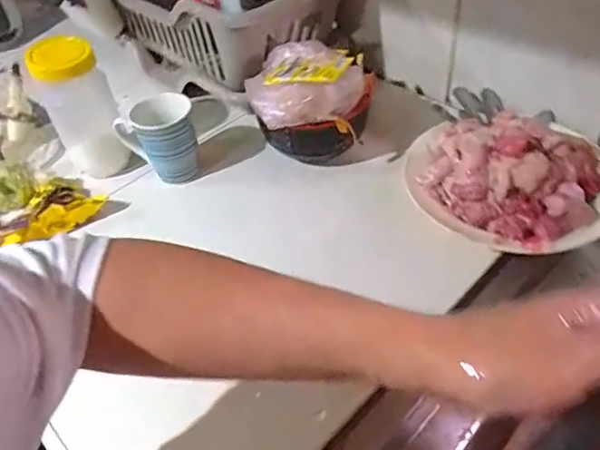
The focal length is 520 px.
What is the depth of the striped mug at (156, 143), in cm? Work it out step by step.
Edge pixels: (167, 92), (167, 183)
True span ≈ 11.1 cm
Span in the image = 183 - 92 = 91 px
Distance = focal length · true span / span in the image = 520 · 11.1 / 91 = 63.4 cm
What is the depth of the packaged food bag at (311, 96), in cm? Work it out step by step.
Edge pixels: (244, 85), (365, 85)
True span ≈ 14.0 cm
Span in the image = 365 - 244 = 121 px
Distance = focal length · true span / span in the image = 520 · 14.0 / 121 = 60.2 cm
